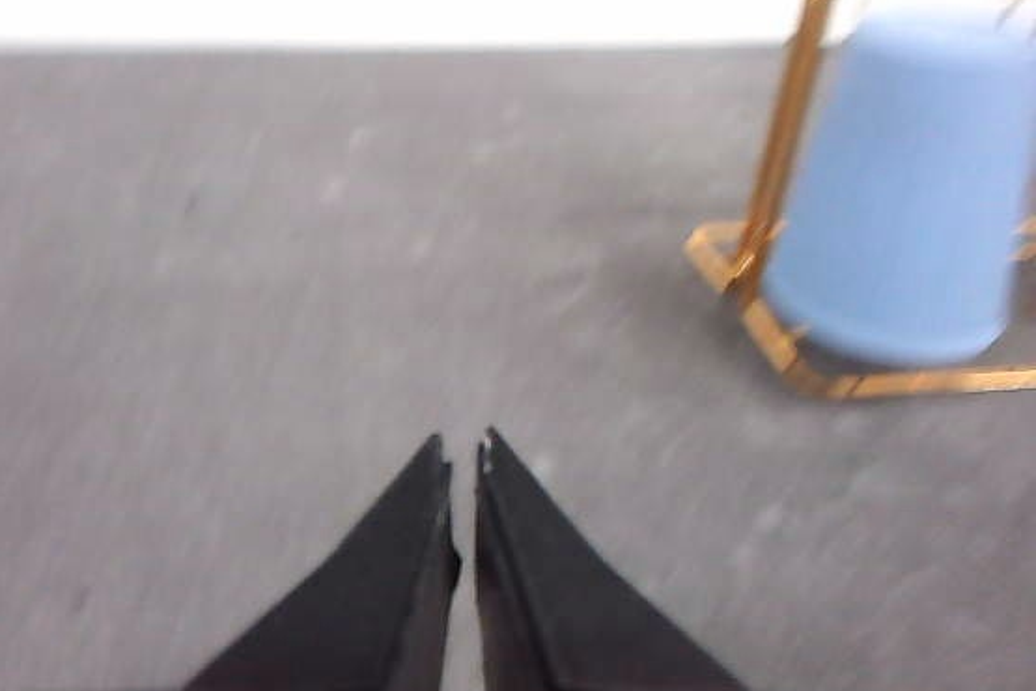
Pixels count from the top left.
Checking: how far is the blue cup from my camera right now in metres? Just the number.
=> 0.289
